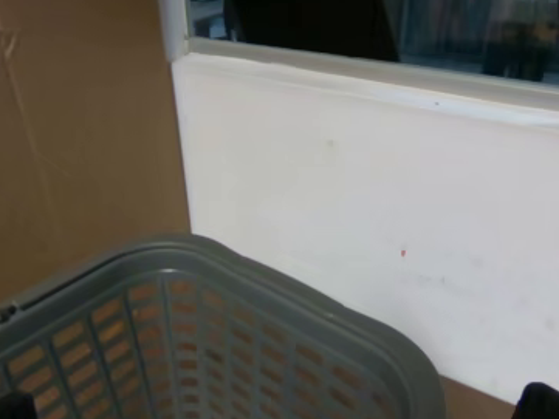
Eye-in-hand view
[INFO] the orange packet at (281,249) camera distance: Orange packet not visible.
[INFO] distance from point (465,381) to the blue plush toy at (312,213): Can't see any blue plush toy.
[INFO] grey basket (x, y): (239,339)
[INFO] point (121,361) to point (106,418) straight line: 0.06m.
